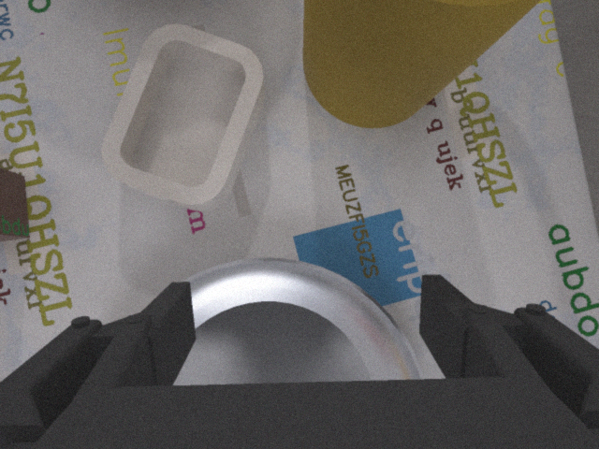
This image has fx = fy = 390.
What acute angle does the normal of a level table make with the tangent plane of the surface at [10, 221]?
0°
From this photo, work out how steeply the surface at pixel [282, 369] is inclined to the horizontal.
0°
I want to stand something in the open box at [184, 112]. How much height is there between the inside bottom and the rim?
1.3 cm
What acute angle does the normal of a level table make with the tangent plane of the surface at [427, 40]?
2°
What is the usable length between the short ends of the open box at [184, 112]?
6.0 cm
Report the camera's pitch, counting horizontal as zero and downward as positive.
83°
